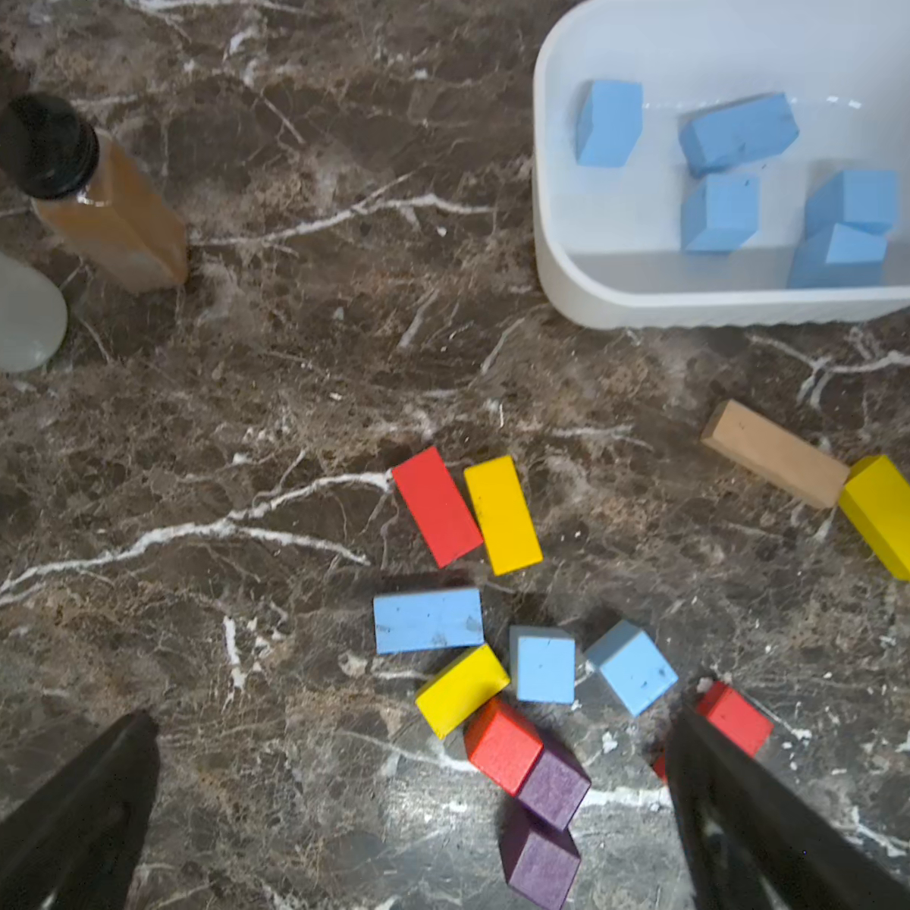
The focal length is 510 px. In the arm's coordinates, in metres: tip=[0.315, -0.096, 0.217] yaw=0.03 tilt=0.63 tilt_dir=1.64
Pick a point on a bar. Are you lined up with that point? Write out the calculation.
Bar: pixel (428, 620)
Spot straight below the gripper: (422, 609)
Error right in the image ≈ 0.003 m
Error up in the image ≈ -0.006 m
Image right, in the arm's axes = (cos(yaw), sin(yaw)) = (cos(0.03), sin(0.03)) = (1.000, 0.030)
Image up, in the arm's axes = (-sin(yaw), cos(yaw)) = (-0.030, 1.000)
Move = error right × image right + error up × image up = 0.003 × (1.000, 0.030) + (-0.006) × (-0.030, 1.000) = (0.003, -0.006) m
Target = tip + move = (0.315, -0.096) + (0.003, -0.006) = (0.318, -0.102) m
Length of the move = √(0.003² + (-0.006)²) = 0.007 m
Lined up (within 0.02 m)? 0.007 < 0.02, so yes
